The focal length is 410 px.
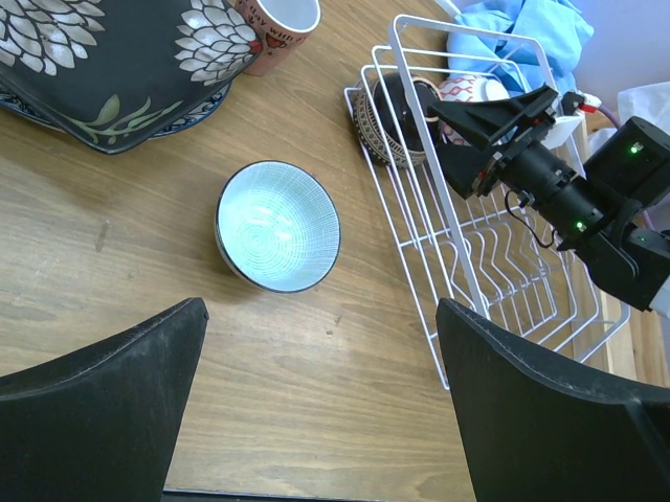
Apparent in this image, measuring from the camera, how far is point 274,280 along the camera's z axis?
0.349m

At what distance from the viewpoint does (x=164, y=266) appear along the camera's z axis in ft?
1.096

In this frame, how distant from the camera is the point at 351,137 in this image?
48.1 centimetres

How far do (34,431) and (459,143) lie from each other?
0.521 meters

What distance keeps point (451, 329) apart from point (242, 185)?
0.834ft

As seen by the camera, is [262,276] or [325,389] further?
[325,389]

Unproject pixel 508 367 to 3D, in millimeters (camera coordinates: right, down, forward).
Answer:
(37, 24, 88)

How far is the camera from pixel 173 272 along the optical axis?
1.105ft

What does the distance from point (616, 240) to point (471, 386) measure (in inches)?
14.30

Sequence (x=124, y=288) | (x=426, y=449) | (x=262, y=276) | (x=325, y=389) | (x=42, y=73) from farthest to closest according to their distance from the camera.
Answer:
(x=426, y=449)
(x=325, y=389)
(x=262, y=276)
(x=124, y=288)
(x=42, y=73)

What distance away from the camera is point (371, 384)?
1.399 ft

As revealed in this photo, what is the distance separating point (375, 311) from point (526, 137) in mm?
241

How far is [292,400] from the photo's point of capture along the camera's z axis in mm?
374

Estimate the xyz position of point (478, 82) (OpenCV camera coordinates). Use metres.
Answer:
(0.184, -0.227, 0.531)

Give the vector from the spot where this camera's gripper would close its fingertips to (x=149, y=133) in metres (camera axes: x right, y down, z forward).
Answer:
(-0.118, -0.100, 0.119)

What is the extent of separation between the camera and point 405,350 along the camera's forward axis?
18.19 inches

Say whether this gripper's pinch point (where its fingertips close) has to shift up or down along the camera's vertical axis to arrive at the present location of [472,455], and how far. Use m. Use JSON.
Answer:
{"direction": "down", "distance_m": 0.036}

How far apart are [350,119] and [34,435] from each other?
0.465 metres

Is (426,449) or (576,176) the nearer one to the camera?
(576,176)

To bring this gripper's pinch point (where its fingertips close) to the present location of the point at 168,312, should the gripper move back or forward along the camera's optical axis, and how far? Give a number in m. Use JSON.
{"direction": "back", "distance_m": 0.021}

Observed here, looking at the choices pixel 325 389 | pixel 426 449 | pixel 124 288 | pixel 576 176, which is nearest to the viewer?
pixel 124 288

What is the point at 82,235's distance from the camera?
1.000 ft

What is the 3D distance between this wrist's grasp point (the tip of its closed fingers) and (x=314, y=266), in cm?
21.5

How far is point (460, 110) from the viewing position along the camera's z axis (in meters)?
0.432

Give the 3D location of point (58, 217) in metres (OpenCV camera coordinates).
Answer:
(-0.206, -0.029, 0.299)

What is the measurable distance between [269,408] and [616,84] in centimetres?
86.0

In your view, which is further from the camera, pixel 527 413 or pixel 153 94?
pixel 153 94
